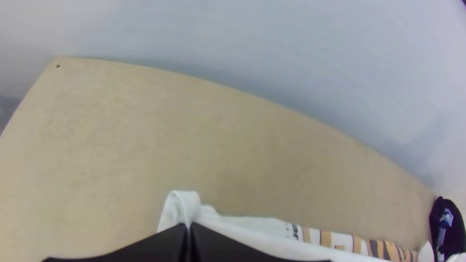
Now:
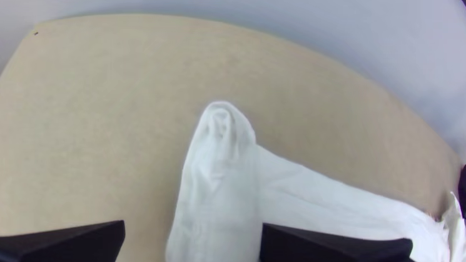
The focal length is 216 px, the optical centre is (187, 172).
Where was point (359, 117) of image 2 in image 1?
[321, 163]
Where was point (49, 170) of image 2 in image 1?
[71, 188]
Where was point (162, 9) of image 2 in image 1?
[168, 65]
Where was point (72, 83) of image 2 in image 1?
[93, 121]
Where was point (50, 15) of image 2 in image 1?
[73, 52]
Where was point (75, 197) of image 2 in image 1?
[92, 211]
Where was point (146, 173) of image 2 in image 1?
[148, 198]
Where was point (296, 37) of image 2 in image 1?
[274, 95]
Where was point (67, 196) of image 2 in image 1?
[85, 210]
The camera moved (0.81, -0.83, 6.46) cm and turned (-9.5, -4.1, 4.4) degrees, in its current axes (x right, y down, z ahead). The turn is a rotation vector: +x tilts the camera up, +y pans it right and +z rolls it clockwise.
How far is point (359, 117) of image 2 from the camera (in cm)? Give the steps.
In image 1: (321, 163)
Lens distortion: too large to triangulate
Estimated depth ≈ 19.3 cm
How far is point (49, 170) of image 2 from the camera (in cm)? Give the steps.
In image 1: (71, 188)
Lens distortion: too large to triangulate
Estimated depth ≈ 16.6 cm
